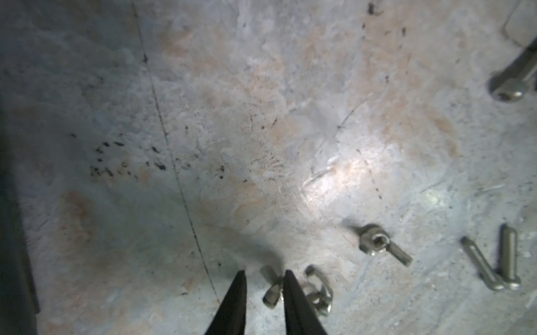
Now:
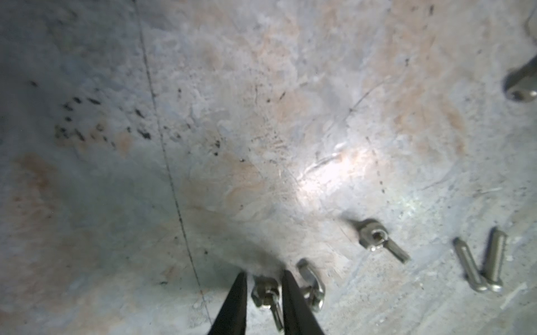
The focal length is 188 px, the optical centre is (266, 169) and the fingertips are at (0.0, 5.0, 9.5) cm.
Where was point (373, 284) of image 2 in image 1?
[383, 287]
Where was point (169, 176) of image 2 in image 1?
[183, 199]
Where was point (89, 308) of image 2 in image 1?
[123, 318]
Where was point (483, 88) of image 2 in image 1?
[468, 93]
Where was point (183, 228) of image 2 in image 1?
[198, 243]
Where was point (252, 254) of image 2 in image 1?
[261, 264]
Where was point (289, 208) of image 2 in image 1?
[292, 219]
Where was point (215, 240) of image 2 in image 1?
[226, 252]
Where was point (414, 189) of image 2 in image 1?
[411, 193]
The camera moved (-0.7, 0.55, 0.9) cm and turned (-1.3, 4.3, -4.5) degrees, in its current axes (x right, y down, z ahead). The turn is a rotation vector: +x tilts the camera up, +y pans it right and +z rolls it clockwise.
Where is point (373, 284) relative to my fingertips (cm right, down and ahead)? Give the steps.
Same point in image 1: (383, 287)
Lens distortion: small
With the camera's turn undone = (383, 287) rotated by (1.3, -4.3, 4.5) degrees = (354, 284)
Parallax in x = 354 - 373 = -19 px
Pixels from centre = 354 - 266 = 88 px
Depth = (focal length * move right - pixels from centre * move ahead) / parallax = (188 * (-0.7) - 88 * 0.9) / (-19) = (-131.6 - 79.2) / (-19) = -210.8 / (-19) = 11.1 cm
Right of the camera ≈ 6.4 cm
Down from the camera ≈ 6.4 cm
Offset = (right, down, depth) - fingertips = (6.4, 6.4, 11.1) - (0.0, 5.0, 9.5) = (6.4, 1.4, 1.6) cm
Would closing now pinch that exact spot? no
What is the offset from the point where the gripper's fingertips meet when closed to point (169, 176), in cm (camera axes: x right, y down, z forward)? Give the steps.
Same point in image 1: (183, 199)
Lens distortion: small, but non-square pixels can throw off triangulation
Estimated depth ≈ 7.9 cm
Right of the camera = (x - centre x) * depth / focal length = (169 - 266) * 7.9 / 188 = -4.1 cm
Down from the camera = (y - centre y) * depth / focal length = (176 - 169) * 7.9 / 188 = 0.3 cm
Offset = (right, down, depth) - fingertips = (-4.1, 0.3, 7.9) - (0.0, 5.0, 9.5) = (-4.1, -4.7, -1.6) cm
Would closing now pinch that exact spot? no
